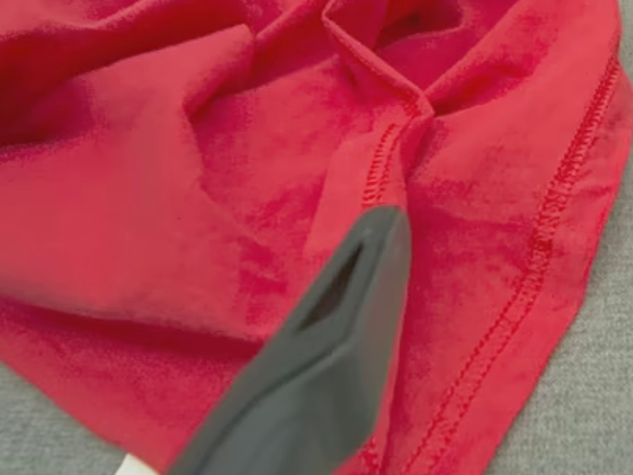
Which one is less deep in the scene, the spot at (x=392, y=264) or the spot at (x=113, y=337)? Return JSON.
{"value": "spot at (x=392, y=264)"}

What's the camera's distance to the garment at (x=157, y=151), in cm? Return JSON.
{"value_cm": 23.2}

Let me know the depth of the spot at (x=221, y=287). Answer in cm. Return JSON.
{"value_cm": 20.4}

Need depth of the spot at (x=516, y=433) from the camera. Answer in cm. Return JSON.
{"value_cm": 17.9}

